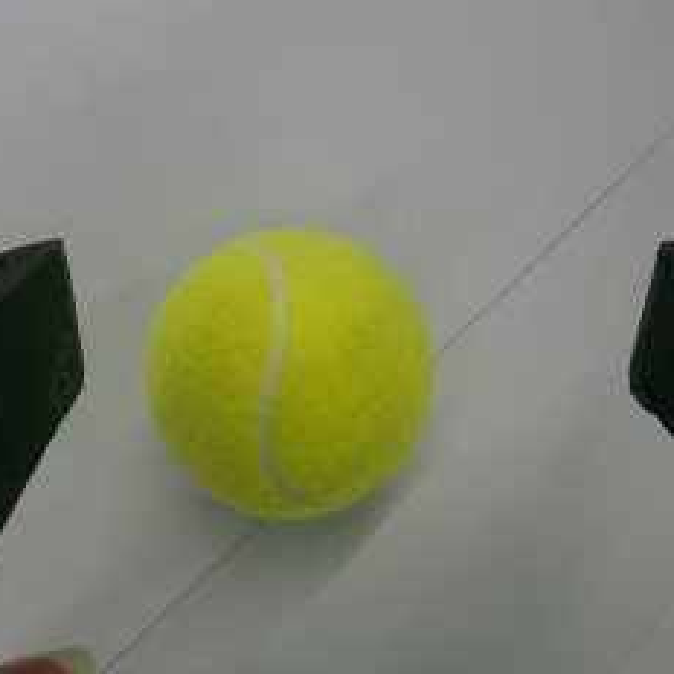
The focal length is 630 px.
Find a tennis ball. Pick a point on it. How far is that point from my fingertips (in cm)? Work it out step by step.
Where the fingertips would meet: at (344, 298), depth: about 10.8 cm
Tennis ball: at (289, 370), depth: about 12.0 cm
Ahead = object depth - fingertip depth = 12.0 - 10.8 = 1.2 cm
Right of the fingertips: about -1.0 cm
Down from the fingertips: about 1.3 cm
Straight-line distance = sqrt(ahead^2 + right^2 + down^2) = sqrt(1.2^2 + (-1.0)^2 + 1.3^2) = 2.0 cm
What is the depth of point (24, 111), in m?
0.205
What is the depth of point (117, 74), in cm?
21.2
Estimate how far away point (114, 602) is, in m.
0.160
